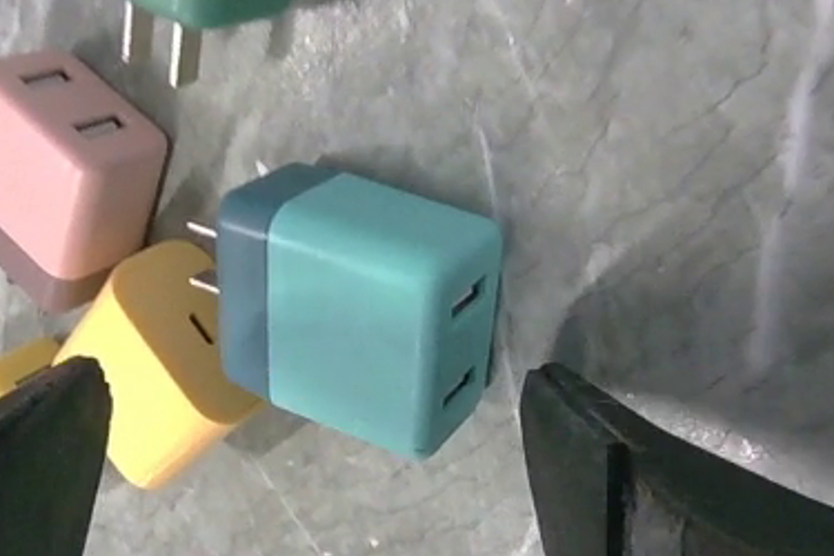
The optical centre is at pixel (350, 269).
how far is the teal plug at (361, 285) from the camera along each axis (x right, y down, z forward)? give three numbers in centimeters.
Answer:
(0.2, 0.3, 13.9)
